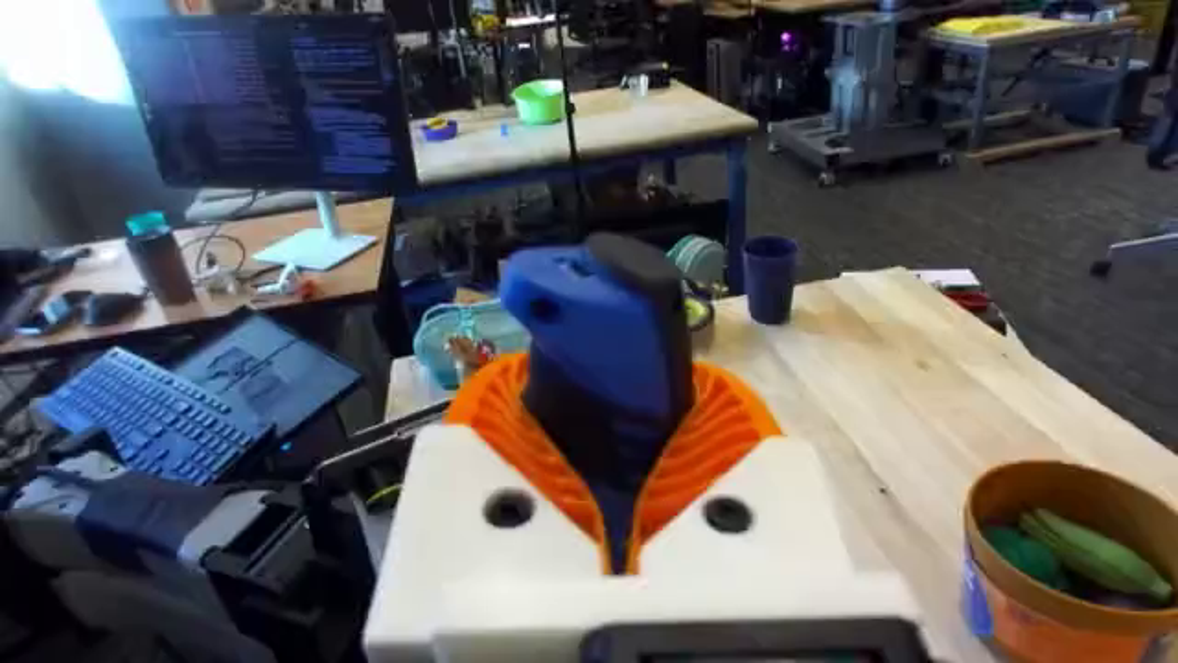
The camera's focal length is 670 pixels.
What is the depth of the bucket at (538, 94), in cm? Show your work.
Physical span ≈ 17.0 cm
Edges: (516, 104), (562, 100)
Span in pixels = √((562 − 516)² + (104 − 100)²) = 46 px
Depth = focal length × physical span ÷ span in pixels = 670 × 17.0 ÷ 46 = 247.6 cm
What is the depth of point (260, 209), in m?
2.014
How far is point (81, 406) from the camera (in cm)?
94.5
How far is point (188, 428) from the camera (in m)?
0.849
